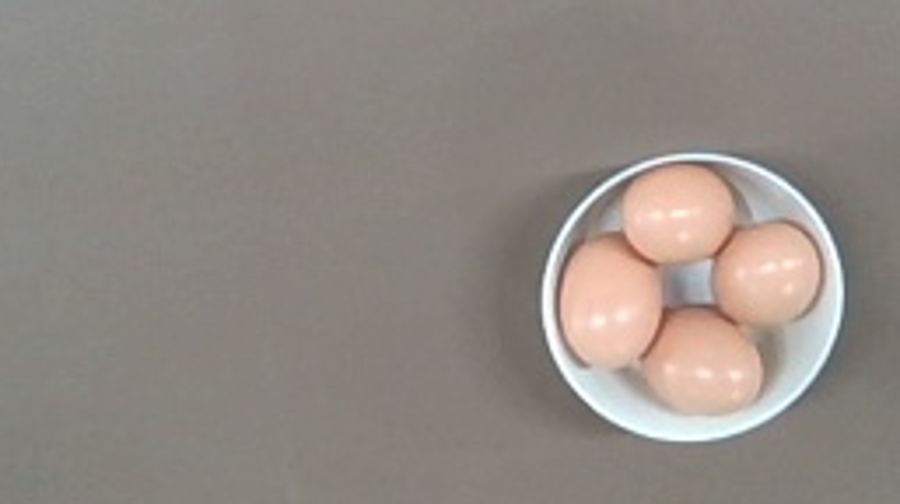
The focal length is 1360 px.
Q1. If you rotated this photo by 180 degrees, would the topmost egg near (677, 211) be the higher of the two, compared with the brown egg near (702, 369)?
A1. no

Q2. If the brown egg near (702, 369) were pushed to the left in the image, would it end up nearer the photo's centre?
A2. yes

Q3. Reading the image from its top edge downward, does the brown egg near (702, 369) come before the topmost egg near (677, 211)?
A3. no

